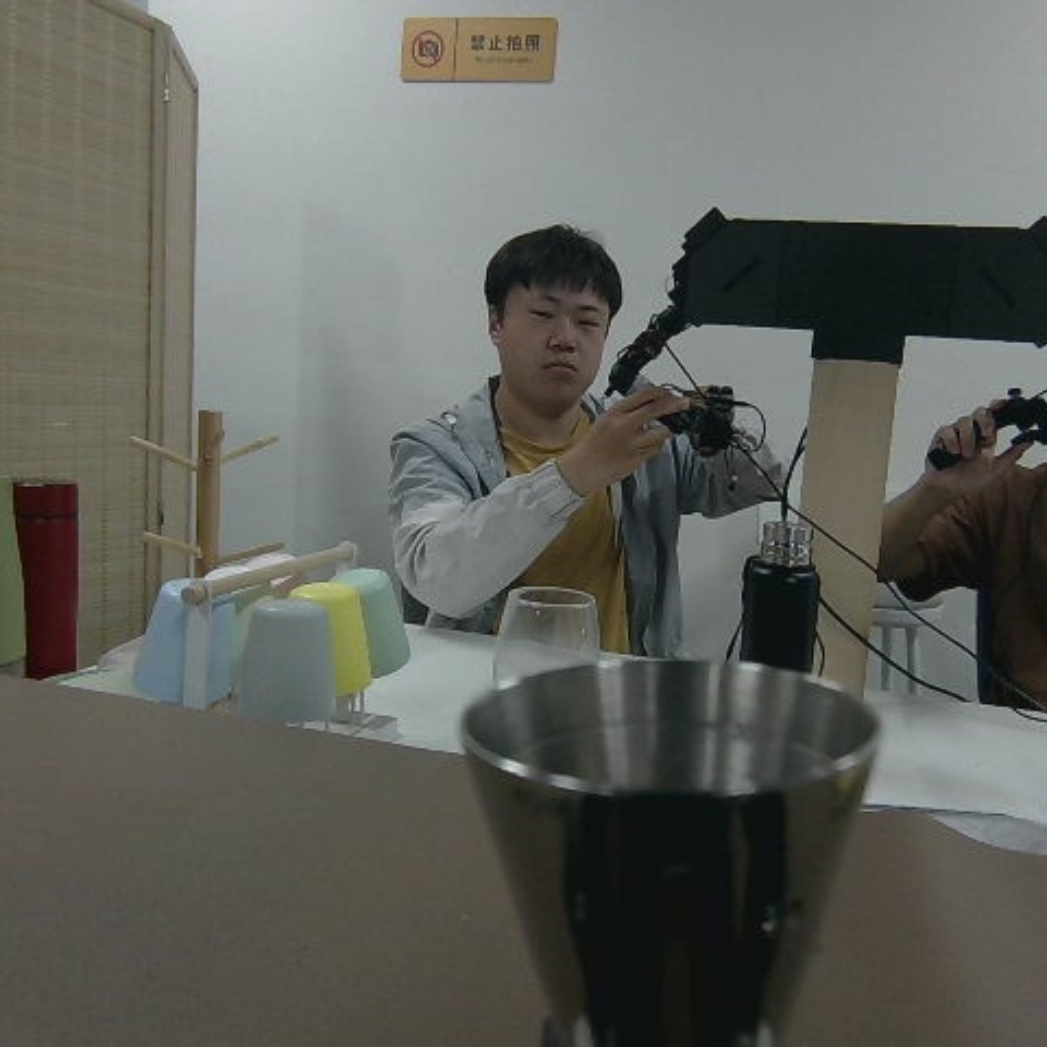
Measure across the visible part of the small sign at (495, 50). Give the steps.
Physical size ≈ 39.2 cm
Opposite edges: (402, 50), (555, 50)
Apparent size = 555 - 402 = 153 px
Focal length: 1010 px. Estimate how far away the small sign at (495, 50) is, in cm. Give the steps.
Distance from the camera = focal length * physical size / apparent size = 1010 * 39.2 / 153 = 258.8 cm
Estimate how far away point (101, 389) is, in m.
1.79
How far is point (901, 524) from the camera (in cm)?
136.0
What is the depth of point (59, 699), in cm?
69.5
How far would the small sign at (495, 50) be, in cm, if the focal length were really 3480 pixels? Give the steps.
Distance from the camera = focal length * physical size / apparent size = 3480 * 39.2 / 153 = 891.6 cm
